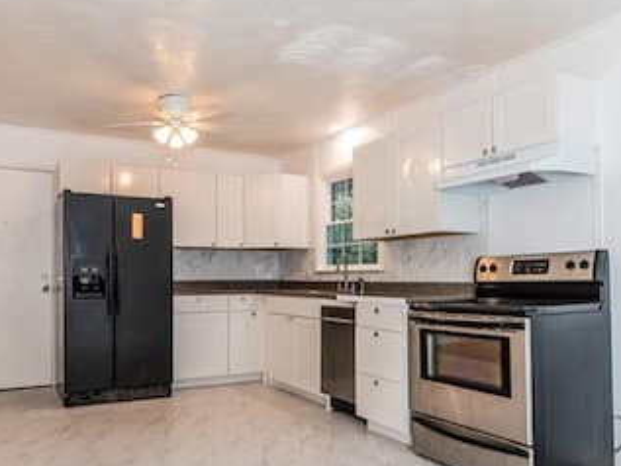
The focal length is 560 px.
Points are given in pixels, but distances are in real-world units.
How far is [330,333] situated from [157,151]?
2.68m

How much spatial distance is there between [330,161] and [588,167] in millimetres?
2609

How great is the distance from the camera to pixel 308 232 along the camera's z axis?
5716 mm

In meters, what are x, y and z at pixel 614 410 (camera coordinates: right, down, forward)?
(1.58, 0.95, 3.09)

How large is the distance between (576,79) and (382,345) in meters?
1.83

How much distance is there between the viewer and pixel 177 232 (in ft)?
17.3

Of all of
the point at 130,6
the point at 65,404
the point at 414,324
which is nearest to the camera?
the point at 130,6

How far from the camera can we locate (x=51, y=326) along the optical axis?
193 inches

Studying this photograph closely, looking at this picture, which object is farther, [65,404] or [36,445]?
[65,404]

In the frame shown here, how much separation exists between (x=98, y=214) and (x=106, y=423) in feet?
5.45

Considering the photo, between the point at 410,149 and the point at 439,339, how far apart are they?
1459mm

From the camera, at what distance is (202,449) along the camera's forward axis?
3190 mm

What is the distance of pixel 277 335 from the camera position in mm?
5035

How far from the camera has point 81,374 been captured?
4.14 metres

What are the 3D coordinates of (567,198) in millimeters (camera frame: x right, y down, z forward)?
(1424, -170, 3421)

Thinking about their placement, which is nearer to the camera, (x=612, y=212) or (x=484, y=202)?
(x=612, y=212)

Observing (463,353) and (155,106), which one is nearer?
(463,353)

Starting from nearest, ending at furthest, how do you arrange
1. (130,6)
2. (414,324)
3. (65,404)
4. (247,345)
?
(130,6) → (414,324) → (65,404) → (247,345)

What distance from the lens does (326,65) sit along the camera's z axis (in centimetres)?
376

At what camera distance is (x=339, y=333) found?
4139mm

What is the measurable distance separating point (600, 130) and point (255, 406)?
2931 mm

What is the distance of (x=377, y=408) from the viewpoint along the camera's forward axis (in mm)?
3668

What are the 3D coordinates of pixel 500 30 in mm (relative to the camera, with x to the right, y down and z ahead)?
(1008, -1081, 3362)
